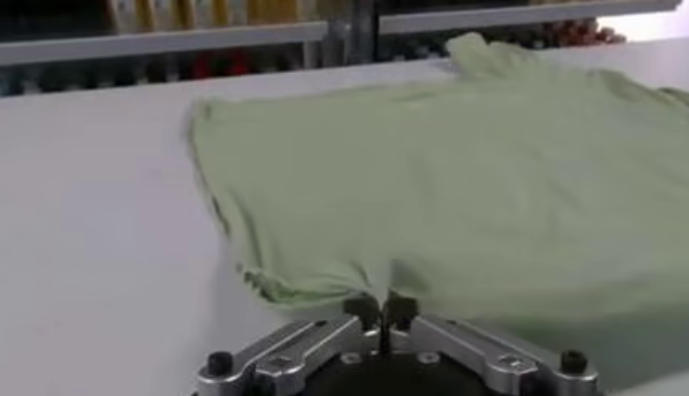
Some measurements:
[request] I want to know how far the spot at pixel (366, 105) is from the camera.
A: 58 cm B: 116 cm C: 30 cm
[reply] A
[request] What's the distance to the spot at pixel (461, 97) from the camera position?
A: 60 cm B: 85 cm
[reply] A
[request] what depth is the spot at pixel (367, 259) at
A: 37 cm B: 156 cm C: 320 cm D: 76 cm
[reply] A
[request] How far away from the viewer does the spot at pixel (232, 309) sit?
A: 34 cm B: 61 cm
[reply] A
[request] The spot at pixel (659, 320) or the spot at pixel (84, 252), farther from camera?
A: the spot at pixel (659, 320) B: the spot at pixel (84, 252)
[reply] B
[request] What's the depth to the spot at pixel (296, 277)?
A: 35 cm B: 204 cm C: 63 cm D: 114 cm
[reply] A
